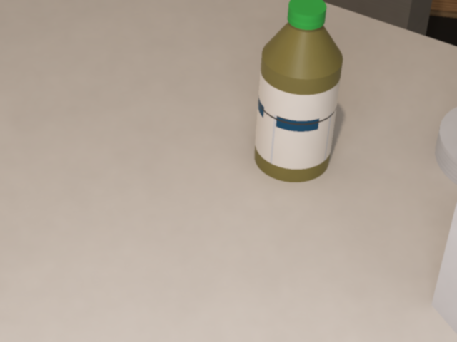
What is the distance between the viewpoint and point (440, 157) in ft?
2.99

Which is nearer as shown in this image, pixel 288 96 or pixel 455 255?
pixel 455 255

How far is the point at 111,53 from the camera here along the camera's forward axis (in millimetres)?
1032

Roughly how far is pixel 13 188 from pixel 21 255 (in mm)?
81

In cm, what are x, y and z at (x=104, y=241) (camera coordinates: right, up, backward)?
(-9.9, -5.6, -82.9)

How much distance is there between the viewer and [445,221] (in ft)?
2.83

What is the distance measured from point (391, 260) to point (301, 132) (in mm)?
128

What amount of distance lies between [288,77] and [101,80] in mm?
240

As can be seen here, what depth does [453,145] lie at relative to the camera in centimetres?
90.3

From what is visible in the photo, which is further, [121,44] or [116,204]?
[121,44]

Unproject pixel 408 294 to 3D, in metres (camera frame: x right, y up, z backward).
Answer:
(0.139, -0.095, -0.798)

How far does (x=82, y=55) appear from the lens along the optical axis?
3.372 feet

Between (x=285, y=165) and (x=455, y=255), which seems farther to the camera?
(x=285, y=165)

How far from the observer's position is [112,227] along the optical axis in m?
0.84

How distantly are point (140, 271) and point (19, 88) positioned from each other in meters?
0.27

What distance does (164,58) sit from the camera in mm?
1029

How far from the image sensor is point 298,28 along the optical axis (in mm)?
819

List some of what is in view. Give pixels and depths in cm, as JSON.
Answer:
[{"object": "bottle", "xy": [298, 96], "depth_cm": 83.4}]
